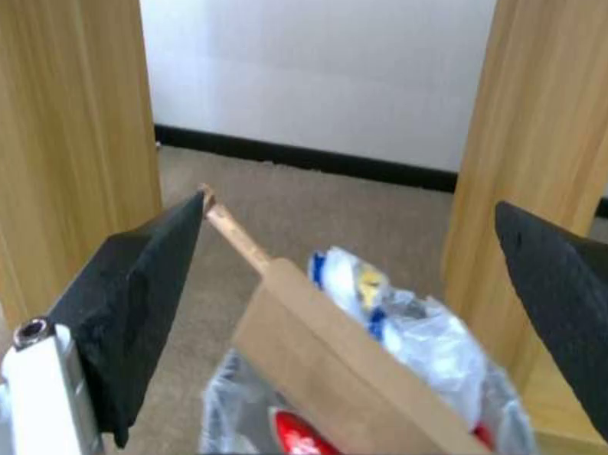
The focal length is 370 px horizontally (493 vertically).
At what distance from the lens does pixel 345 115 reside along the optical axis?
1.039 m

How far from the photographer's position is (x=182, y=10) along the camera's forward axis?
1004 mm

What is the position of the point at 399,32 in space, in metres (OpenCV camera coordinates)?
(0.242, -0.372, 0.929)

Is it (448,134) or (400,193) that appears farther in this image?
(400,193)

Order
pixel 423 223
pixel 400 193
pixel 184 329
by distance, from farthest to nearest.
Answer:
pixel 400 193, pixel 423 223, pixel 184 329

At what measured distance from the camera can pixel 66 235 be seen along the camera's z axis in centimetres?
64.7

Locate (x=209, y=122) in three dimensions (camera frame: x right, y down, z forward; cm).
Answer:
(-28.0, -23.5, 112.1)

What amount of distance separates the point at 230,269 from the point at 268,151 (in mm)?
394

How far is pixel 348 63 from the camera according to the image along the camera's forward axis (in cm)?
98.3

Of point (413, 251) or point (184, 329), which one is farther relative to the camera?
point (413, 251)

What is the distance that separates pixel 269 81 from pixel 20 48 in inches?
24.03

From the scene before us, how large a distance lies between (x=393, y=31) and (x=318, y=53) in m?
0.198

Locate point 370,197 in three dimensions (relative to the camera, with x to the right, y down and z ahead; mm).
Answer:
(191, -66, 1073)

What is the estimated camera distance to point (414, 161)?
105.4 centimetres

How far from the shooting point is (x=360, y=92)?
100.7 centimetres

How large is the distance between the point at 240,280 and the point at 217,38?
1.733 feet

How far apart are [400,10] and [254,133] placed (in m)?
0.475

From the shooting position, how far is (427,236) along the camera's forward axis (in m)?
0.949

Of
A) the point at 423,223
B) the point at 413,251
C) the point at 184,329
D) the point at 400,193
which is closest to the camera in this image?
the point at 184,329

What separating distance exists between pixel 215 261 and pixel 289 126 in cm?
39.9

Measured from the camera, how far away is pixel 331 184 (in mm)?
1105

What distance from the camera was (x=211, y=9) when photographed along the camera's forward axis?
990 millimetres

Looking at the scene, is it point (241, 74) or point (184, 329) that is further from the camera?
point (241, 74)
